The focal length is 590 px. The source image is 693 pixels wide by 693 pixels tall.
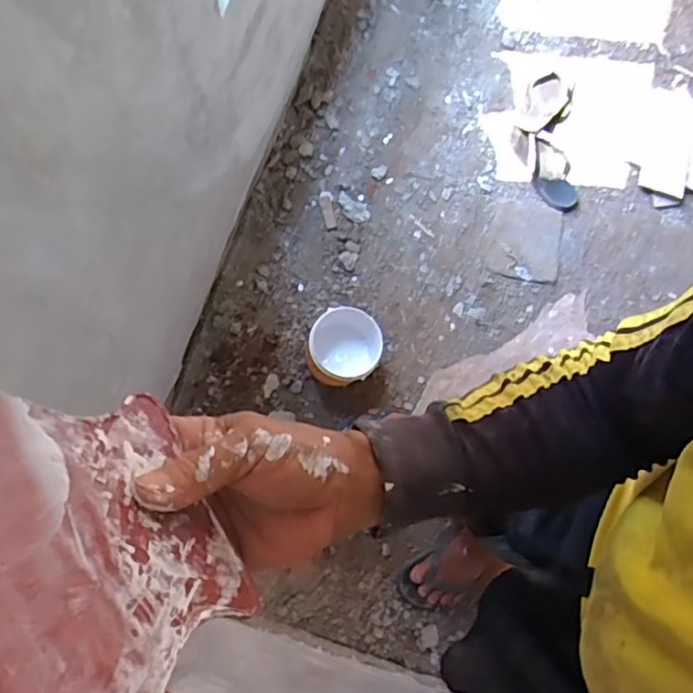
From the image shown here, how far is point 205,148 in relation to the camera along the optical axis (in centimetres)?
93.3

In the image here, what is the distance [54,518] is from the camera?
254 mm

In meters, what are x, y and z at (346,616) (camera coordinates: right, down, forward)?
(0.001, 0.574, 1.263)

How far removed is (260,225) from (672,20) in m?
1.240

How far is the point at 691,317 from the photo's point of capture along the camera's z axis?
0.314m

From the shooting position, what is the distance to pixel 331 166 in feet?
4.750

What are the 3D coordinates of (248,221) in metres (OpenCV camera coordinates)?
(-0.231, -0.293, 1.398)

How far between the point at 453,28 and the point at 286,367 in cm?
97.7

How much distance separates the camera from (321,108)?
146.9cm

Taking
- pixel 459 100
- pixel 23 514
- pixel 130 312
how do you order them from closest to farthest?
pixel 23 514 < pixel 130 312 < pixel 459 100

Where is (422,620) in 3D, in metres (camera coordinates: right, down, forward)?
(0.165, 0.592, 1.286)

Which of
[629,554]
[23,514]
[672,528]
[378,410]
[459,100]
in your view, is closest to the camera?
[23,514]

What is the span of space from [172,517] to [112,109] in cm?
49.7

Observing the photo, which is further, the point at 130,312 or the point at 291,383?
the point at 291,383

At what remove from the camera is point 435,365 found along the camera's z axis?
55.72 inches

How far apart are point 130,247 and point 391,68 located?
3.188 feet

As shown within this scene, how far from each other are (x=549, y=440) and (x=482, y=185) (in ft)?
3.847

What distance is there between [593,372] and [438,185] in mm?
1137

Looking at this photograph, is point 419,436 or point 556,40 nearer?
point 419,436

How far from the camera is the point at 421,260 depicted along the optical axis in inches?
56.41

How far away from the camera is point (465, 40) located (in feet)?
5.077

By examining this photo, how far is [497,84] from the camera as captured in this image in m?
1.530
